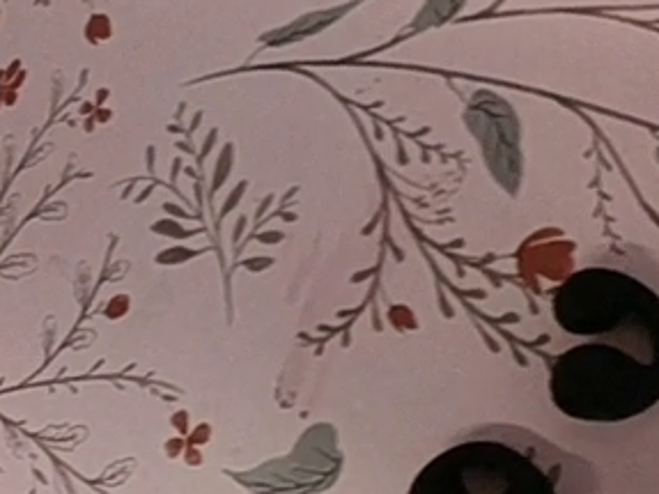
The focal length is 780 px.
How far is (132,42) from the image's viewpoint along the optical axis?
20.6 centimetres

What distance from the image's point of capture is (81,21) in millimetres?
218

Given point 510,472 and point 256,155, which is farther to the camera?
point 256,155

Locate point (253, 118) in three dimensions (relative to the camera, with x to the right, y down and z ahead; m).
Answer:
(-0.018, -0.030, 0.180)

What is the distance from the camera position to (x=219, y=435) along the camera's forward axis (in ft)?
0.549

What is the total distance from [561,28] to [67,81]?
0.454ft

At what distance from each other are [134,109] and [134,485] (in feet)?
0.310

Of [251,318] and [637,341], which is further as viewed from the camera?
[251,318]

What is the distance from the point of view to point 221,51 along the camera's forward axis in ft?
0.621

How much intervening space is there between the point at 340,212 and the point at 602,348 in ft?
0.208

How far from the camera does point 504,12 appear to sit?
0.512 feet

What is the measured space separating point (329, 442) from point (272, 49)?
0.091 meters

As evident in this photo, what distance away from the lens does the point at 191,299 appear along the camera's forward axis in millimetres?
178

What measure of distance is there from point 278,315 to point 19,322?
0.084 metres

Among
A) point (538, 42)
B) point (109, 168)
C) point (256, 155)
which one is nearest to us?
point (538, 42)

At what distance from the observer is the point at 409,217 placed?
0.514 ft

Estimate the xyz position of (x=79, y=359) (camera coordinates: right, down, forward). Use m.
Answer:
(-0.064, 0.028, 0.191)

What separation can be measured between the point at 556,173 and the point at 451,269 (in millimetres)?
28

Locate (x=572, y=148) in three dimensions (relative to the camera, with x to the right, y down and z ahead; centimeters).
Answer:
(4.6, -1.9, 14.4)

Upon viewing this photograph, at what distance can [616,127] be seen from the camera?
0.140m

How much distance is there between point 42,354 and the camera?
7.79 inches

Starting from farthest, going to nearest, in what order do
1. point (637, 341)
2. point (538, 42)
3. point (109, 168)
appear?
point (109, 168), point (538, 42), point (637, 341)

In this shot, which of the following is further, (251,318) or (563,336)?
(251,318)
